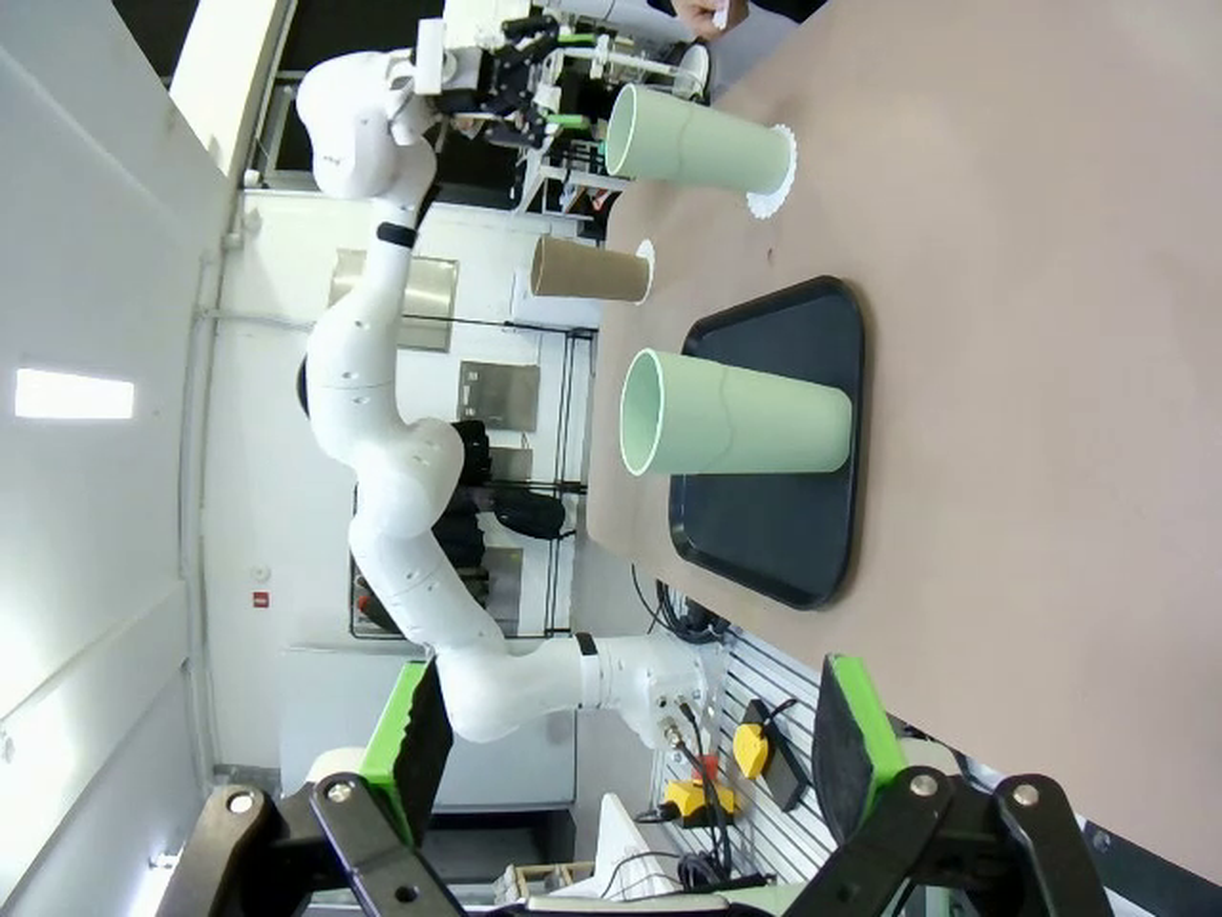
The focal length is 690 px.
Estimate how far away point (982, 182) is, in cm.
36.2
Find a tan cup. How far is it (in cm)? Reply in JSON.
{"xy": [566, 268], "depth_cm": 90.2}
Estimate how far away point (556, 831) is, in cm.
481.0
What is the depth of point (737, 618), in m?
0.65
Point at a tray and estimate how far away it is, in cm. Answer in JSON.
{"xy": [774, 533], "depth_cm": 59.9}
